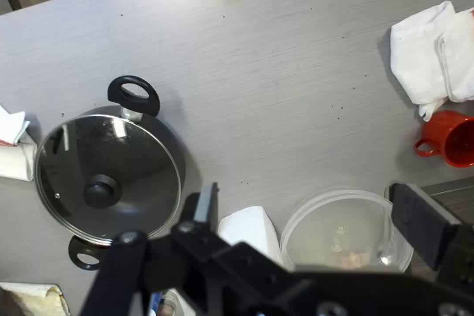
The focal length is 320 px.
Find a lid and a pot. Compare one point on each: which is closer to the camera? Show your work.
Lid: at (342, 235), depth ≈ 68.7 cm
Pot: at (109, 161), depth ≈ 51.9 cm
Compare the depths: 51.9 < 68.7
Closer: pot
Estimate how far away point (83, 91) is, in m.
0.594
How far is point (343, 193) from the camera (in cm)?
63.3
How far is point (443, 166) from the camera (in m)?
0.649
